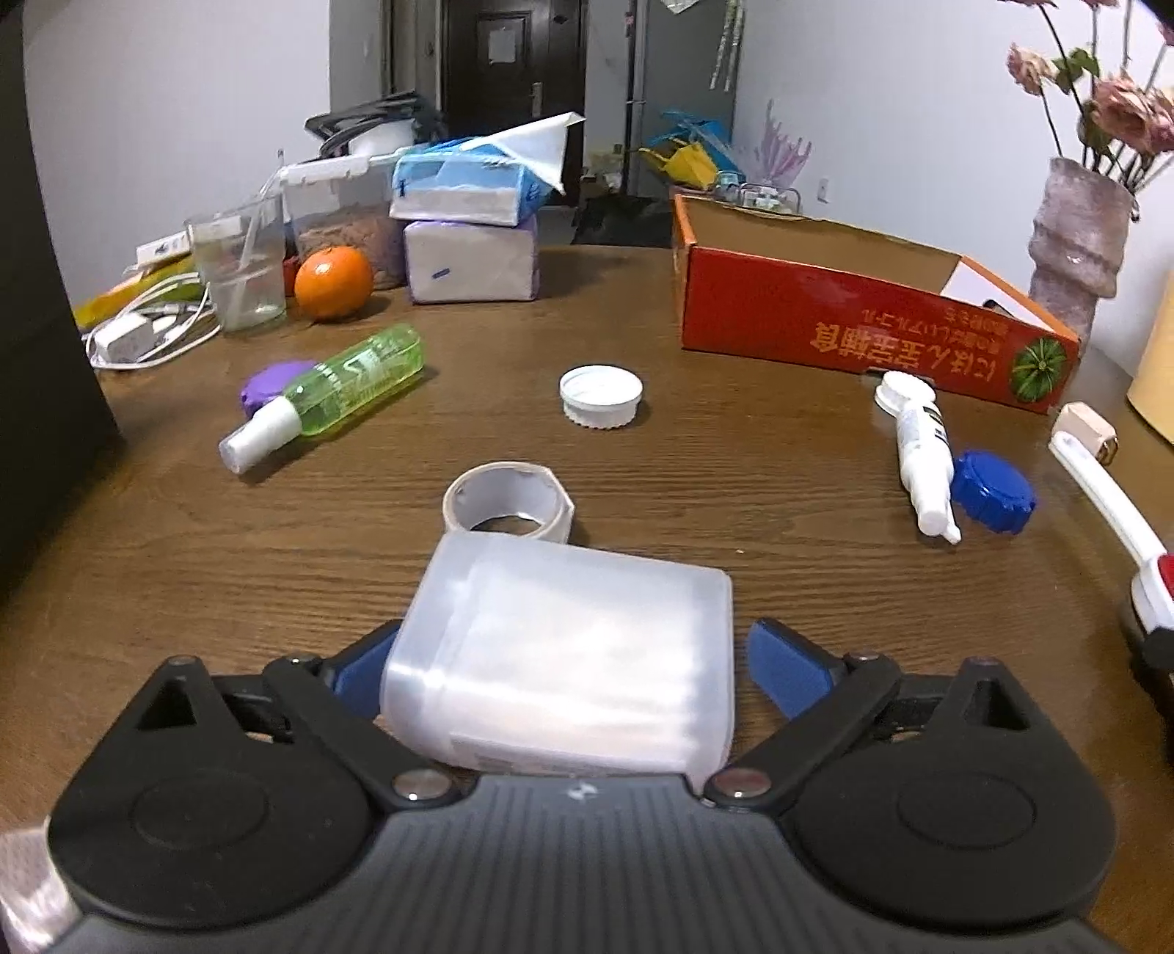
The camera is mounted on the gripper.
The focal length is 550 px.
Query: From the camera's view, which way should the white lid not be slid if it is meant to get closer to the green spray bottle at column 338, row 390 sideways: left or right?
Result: right
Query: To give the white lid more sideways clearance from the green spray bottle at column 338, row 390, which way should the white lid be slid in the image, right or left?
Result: right
